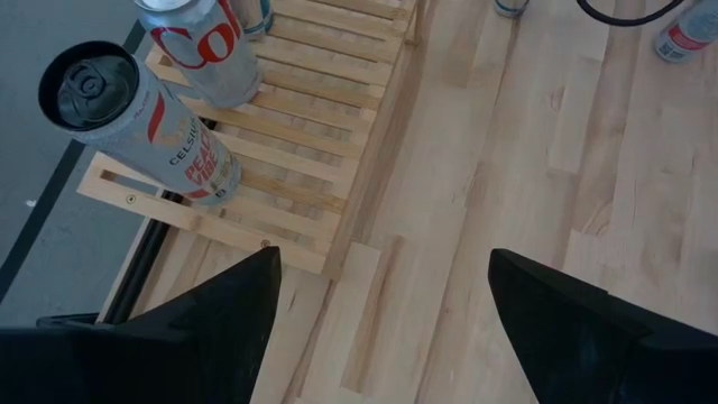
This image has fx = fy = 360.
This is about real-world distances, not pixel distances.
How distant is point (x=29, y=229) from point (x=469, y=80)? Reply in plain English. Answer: The distance of point (x=469, y=80) from point (x=29, y=229) is about 174.6 cm.
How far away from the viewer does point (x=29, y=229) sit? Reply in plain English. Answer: Seen from the camera, point (x=29, y=229) lies at a depth of 142.8 cm.
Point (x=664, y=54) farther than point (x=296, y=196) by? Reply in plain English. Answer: Point (x=664, y=54) is farther from the camera than point (x=296, y=196) by 19.9 cm.
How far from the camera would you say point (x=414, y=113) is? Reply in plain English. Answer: Looking through the camera, point (x=414, y=113) is about 53.4 cm away.
